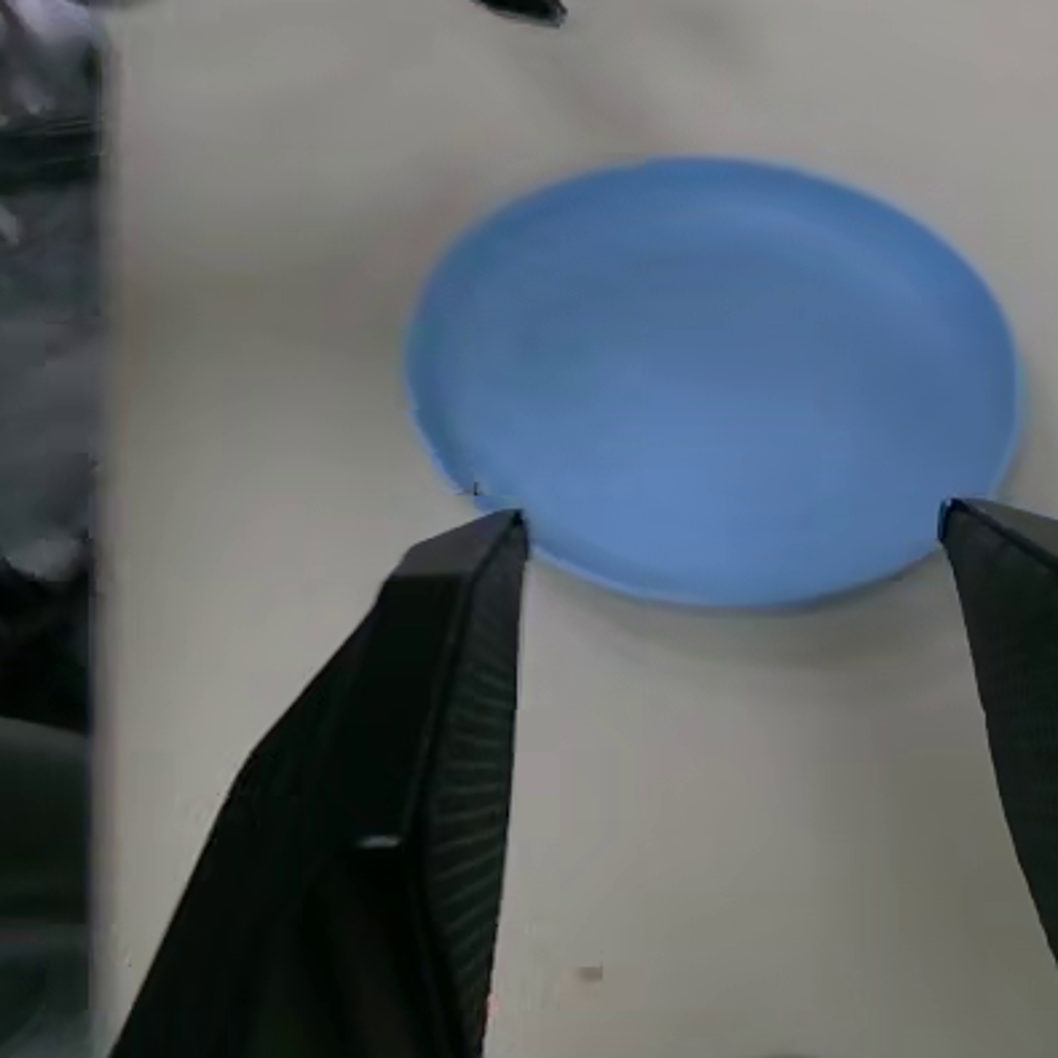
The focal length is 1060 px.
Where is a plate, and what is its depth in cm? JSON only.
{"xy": [713, 370], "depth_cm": 33.5}
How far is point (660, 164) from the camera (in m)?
0.38
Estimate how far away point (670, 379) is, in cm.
33.3
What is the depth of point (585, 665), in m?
0.27
